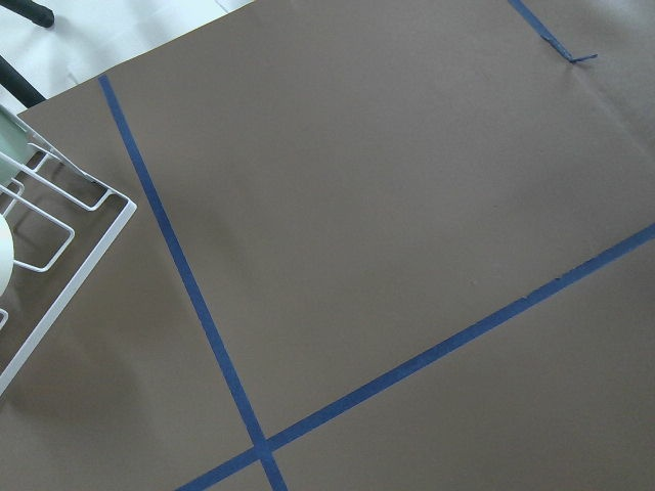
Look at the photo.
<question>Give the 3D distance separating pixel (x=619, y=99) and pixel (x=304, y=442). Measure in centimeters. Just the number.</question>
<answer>39.9</answer>
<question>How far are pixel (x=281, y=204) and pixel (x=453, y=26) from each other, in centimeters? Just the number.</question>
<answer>24.7</answer>
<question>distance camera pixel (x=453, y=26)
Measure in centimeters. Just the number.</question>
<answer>46.6</answer>
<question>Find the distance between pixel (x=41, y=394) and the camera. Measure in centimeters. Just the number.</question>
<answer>38.4</answer>
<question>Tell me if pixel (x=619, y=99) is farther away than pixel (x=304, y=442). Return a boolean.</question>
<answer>true</answer>
